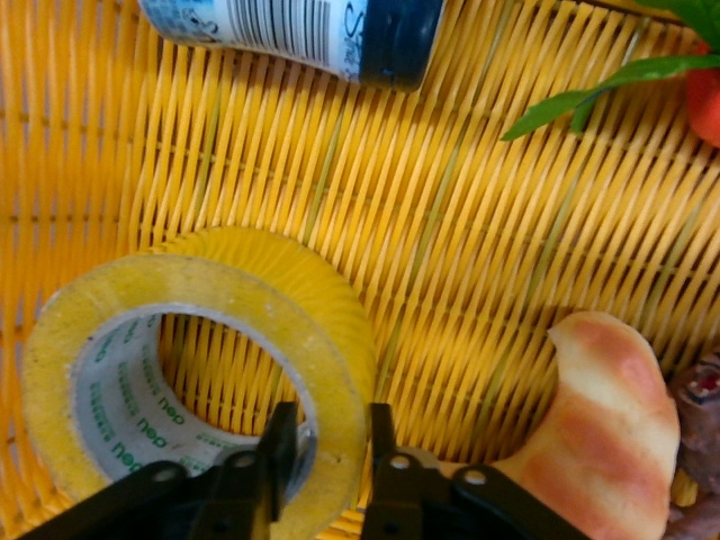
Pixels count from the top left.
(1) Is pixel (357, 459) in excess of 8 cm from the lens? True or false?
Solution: true
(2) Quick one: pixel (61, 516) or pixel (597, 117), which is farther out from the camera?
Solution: The farther one is pixel (597, 117).
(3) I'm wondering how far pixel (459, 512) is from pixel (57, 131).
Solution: Straight line: 17 cm.
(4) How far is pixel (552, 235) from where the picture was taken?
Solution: Pixel (552, 235) sits about 16 cm away.
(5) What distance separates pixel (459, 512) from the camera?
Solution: 10 cm or so.
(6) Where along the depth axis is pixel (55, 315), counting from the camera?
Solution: It's roughly 13 cm from the lens.
